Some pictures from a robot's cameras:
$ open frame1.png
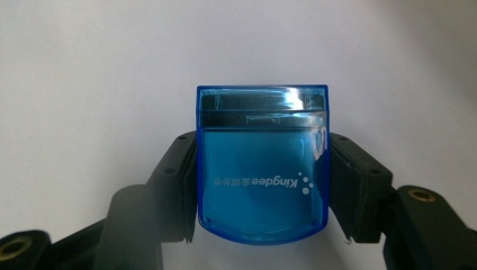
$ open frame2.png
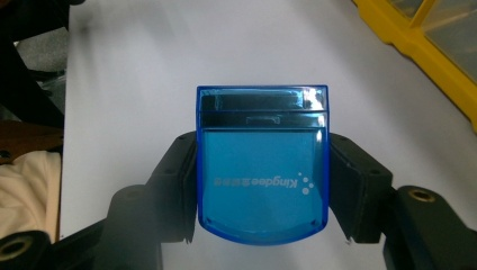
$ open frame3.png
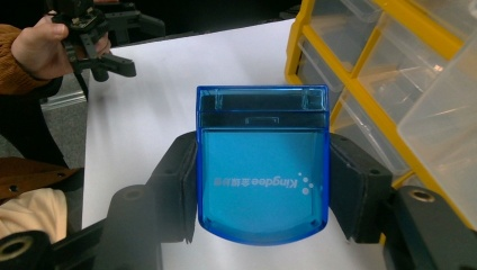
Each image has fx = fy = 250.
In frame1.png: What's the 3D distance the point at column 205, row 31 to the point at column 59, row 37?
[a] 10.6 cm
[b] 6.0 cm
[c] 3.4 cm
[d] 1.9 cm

a

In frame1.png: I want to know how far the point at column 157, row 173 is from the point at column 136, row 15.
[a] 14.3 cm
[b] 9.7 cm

a

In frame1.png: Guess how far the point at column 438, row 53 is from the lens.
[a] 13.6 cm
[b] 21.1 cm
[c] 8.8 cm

a

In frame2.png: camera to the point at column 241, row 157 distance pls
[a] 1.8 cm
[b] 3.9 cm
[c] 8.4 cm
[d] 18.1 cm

c

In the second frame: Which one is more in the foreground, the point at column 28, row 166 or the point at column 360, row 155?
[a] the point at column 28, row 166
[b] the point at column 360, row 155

b

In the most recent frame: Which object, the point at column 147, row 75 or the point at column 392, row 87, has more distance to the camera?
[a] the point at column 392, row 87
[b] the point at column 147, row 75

b

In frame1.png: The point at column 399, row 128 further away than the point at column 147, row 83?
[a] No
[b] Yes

a

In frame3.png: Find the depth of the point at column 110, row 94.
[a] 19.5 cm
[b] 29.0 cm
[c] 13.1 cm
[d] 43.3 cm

d

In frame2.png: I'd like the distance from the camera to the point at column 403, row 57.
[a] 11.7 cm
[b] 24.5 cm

b

